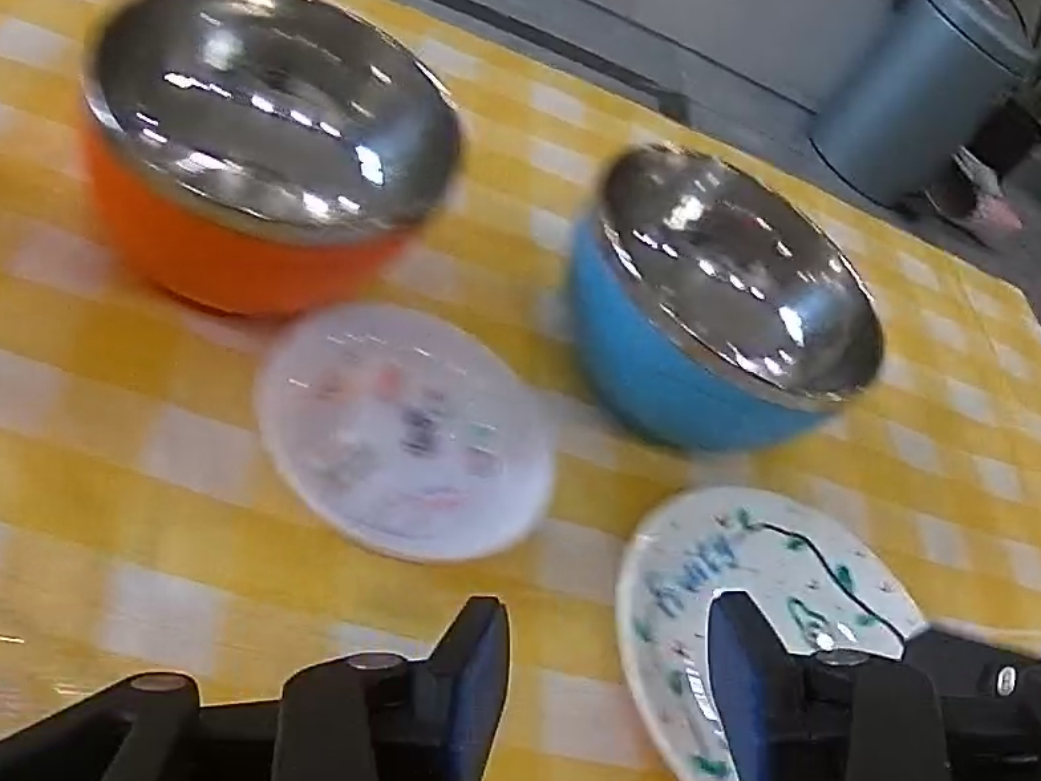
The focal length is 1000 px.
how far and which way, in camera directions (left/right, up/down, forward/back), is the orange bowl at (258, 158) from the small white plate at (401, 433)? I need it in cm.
left 5.0 cm, up 8.9 cm and back 0.2 cm
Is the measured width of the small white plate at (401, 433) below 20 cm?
yep
